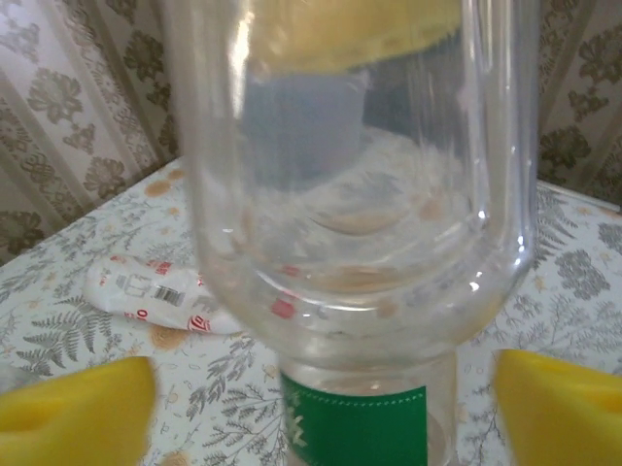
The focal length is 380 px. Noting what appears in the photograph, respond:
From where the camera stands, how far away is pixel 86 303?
459 mm

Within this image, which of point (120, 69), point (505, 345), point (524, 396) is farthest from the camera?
point (120, 69)

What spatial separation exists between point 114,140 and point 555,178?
2.305ft

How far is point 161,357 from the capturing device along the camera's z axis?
404mm

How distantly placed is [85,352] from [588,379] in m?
0.47

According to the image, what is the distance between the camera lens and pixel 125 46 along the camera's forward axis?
540mm

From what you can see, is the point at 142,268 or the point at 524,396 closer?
the point at 524,396

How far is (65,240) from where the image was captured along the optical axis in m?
0.54

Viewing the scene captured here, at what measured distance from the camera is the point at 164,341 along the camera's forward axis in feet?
1.37

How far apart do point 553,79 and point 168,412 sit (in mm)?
632

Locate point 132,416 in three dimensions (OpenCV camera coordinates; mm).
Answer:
(-41, 42, 85)

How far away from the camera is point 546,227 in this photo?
49.1cm

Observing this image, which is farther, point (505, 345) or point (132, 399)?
point (505, 345)

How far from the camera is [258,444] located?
1.117 feet

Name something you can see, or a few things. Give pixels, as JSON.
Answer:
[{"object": "green label", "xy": [362, 427]}]

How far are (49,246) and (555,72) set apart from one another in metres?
0.74

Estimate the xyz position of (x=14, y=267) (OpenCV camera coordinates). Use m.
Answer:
(-0.407, 0.046, 0.507)

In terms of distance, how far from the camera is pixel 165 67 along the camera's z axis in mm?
601
